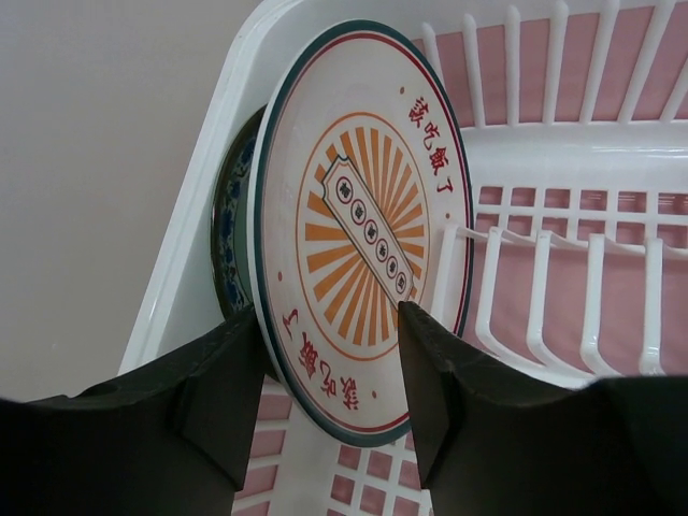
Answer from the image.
Of the two, point [201, 483] and point [314, 466], the farther is point [314, 466].
Of the two, point [303, 159] and point [472, 233], the farther is point [472, 233].
In this image, the depth of point [386, 482] is roughly 24.4 cm.
Point [430, 54] lies at roughly 22.0 cm from the camera.
The distance from the camera to point [484, 69] is 22.3 cm.
